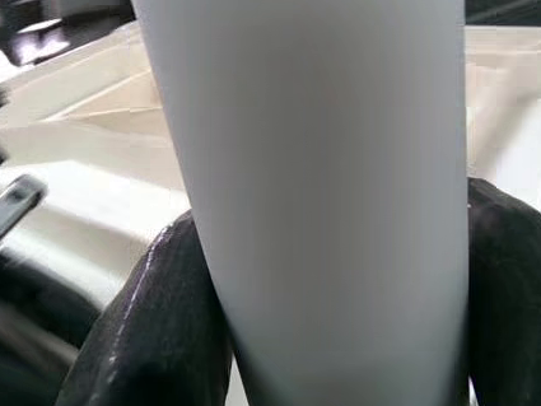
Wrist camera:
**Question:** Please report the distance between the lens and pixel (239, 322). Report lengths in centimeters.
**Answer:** ~6.6 centimeters

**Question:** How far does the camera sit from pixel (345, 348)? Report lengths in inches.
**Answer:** ~2.4 inches

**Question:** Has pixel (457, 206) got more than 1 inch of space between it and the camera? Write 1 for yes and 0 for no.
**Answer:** 1

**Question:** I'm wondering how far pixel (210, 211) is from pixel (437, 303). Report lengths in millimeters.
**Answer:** ~29 millimeters

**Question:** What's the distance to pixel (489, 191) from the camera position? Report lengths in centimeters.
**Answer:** ~7.5 centimeters

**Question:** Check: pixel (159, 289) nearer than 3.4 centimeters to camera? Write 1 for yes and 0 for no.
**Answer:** 0

